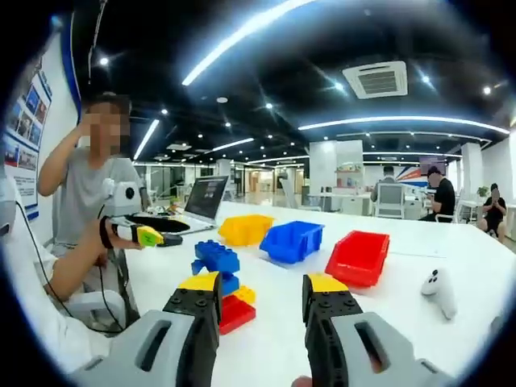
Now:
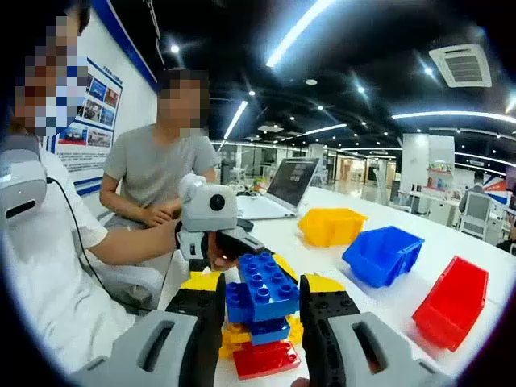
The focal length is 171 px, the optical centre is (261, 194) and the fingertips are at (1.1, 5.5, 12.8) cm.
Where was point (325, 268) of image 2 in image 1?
[249, 258]
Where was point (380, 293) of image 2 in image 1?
[298, 266]
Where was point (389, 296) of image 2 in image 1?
[306, 266]
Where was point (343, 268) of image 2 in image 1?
[263, 255]
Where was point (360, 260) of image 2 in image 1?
[275, 248]
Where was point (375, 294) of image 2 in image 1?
[293, 267]
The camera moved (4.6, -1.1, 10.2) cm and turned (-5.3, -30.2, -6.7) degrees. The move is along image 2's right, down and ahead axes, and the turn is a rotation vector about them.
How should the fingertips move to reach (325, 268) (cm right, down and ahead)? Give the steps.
Match in image 1: (249, 258)
Lens distortion: too large to triangulate
Depth ≈ 30.9 cm
Right of the camera ≈ 13.0 cm
Down from the camera ≈ 15.0 cm
Offset = (right, down, depth) - fingertips = (13.0, 15.0, 30.9) - (1.1, 5.5, 12.8) = (11.9, 9.5, 18.1) cm
Between the fingers? no
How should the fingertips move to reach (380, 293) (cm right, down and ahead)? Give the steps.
Match in image 1: (298, 266)
Lens distortion: too large to triangulate
Depth ≈ 20.8 cm
Right of the camera ≈ 21.1 cm
Down from the camera ≈ 17.4 cm
Offset = (right, down, depth) - fingertips = (21.1, 17.4, 20.8) - (1.1, 5.5, 12.8) = (20.0, 11.9, 8.0) cm
Between the fingers? no
